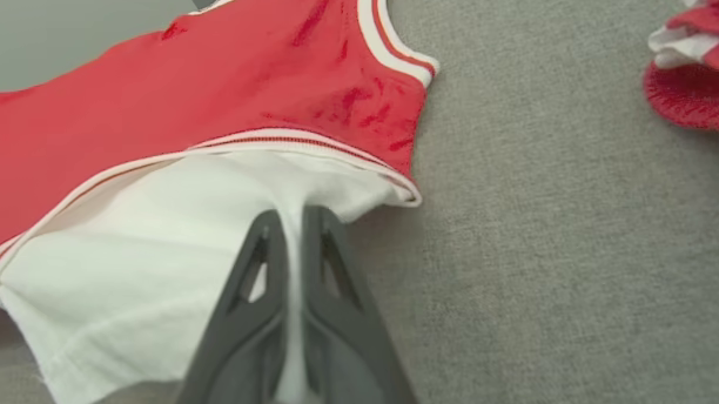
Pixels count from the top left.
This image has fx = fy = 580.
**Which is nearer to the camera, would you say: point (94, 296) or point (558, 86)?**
point (94, 296)

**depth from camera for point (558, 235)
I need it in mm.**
approx. 191 mm

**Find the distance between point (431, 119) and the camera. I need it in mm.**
approx. 242 mm

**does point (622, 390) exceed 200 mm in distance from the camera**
no

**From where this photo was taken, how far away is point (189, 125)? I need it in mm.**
approx. 256 mm

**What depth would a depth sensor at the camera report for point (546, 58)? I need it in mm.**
approx. 245 mm

